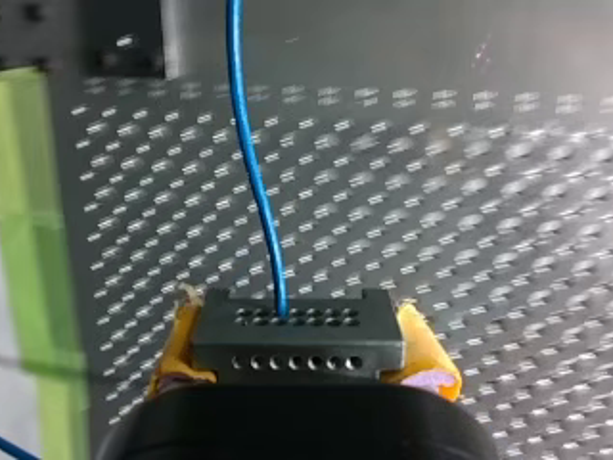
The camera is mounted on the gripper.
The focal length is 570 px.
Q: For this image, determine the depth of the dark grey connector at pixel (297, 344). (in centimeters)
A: 11 cm
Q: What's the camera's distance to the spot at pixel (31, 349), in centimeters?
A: 41 cm
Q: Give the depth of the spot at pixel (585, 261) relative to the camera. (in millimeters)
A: 312 mm
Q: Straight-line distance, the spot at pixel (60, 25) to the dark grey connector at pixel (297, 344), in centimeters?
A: 30 cm
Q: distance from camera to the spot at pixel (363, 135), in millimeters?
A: 315 mm
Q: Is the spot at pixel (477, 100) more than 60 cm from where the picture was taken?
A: no
